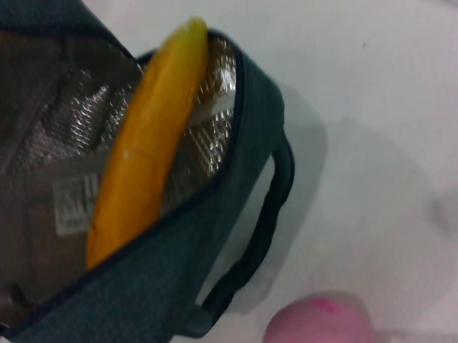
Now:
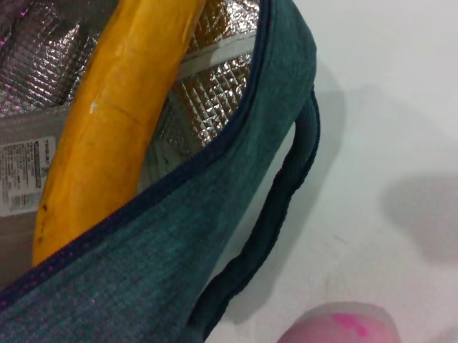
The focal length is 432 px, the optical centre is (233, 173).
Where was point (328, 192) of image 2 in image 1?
[312, 206]
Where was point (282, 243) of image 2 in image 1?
[277, 248]
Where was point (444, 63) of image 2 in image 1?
[404, 97]
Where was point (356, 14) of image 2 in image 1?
[333, 60]
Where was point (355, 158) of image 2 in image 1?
[334, 177]
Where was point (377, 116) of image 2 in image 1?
[351, 143]
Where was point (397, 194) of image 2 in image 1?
[367, 205]
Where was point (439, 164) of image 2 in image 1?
[400, 179]
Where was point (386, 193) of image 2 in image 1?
[358, 204]
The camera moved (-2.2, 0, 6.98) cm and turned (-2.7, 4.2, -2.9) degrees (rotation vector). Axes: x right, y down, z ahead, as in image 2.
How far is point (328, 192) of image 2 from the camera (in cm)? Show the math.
Match in image 1: (312, 206)
Lens distortion: small
Without the rotation = (312, 206) rotated by (2.7, -4.2, 2.9) degrees = (278, 188)
Disparity in x = 278 - 328 = -50 px
Pixels from centre = 278 - 233 = 45 px
Depth = (focal length * move right - pixels from centre * move ahead) / disparity = (432 * (-2.2) - 45 * 6.98) / (-50) = (-950.4 - 314.1) / (-50) = -1264.5 / (-50) = 25.3 cm
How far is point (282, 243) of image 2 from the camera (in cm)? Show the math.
Match in image 1: (277, 248)
Lens distortion: small
Without the rotation = (277, 248) rotated by (2.7, -4.2, 2.9) degrees = (242, 228)
Disparity in x = 242 - 282 = -40 px
Pixels from centre = 242 - 233 = 9 px
Depth = (focal length * move right - pixels from centre * move ahead) / disparity = (432 * (-2.2) - 9 * 6.98) / (-40) = (-950.4 - 62.82) / (-40) = -1013.22 / (-40) = 25.3 cm
